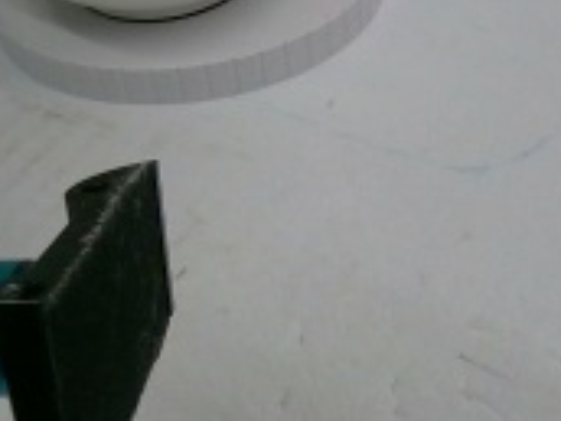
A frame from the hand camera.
Tell me the distance between the camera and the spot at 151,396. Use mm. Roughly is fine.
around 181 mm

I need the actual distance from the spot at 409,4 to the spot at 353,217, not the on-screen one. Use mm. Roughly is fine.
around 123 mm

How far does the spot at 448,252 sit from the spot at 295,112? Use mm. Roughly is fine.
around 82 mm

Depth of the spot at 409,4 from the viewer? Use mm. Roughly is fine.
around 298 mm

depth from camera for the spot at 353,217
Use mm. Roughly is fine.
around 218 mm

